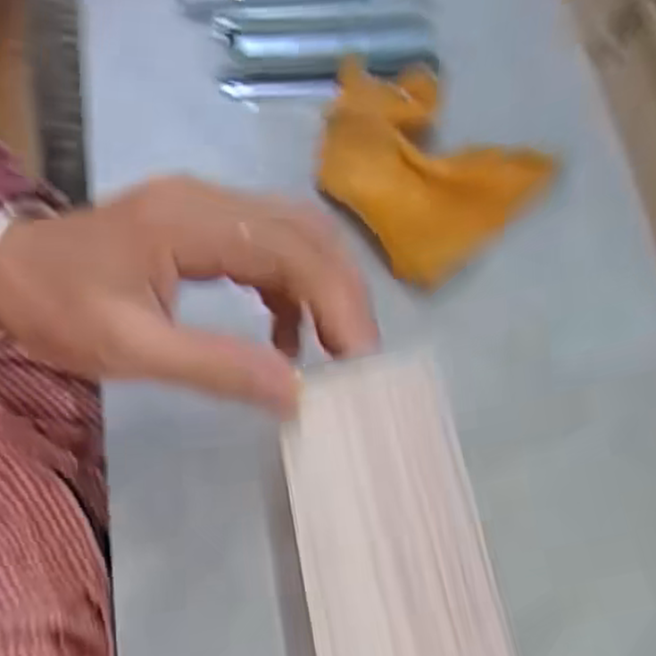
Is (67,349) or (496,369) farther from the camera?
(496,369)

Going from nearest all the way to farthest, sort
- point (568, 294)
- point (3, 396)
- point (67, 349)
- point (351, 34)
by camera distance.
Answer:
1. point (67, 349)
2. point (3, 396)
3. point (568, 294)
4. point (351, 34)

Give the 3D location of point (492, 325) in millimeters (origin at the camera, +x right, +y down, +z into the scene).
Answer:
(84, -1, 363)

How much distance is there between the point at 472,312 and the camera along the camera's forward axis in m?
0.362

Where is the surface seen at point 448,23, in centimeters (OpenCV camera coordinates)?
(7.7, -19.4, 45.2)

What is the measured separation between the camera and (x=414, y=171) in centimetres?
36.4

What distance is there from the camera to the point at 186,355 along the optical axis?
0.219 metres

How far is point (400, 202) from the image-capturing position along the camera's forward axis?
0.360 metres

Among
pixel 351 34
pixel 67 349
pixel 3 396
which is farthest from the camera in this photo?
pixel 351 34

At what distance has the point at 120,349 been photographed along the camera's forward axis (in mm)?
218

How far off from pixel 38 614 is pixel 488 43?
40.1cm

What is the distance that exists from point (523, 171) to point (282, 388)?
0.703ft

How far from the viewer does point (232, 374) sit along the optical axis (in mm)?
222

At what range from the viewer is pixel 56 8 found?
121.2 cm

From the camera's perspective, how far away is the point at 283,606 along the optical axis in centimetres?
29.7

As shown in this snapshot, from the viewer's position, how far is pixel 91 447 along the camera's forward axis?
35.1 cm

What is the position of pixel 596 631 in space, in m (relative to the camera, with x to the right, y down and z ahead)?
(0.116, 0.131, 0.308)

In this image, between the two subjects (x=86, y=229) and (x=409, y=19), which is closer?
(x=86, y=229)

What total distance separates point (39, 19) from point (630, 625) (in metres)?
1.216

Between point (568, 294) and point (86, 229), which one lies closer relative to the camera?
point (86, 229)

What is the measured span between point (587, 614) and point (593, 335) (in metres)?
0.135

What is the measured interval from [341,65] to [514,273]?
15.6 centimetres
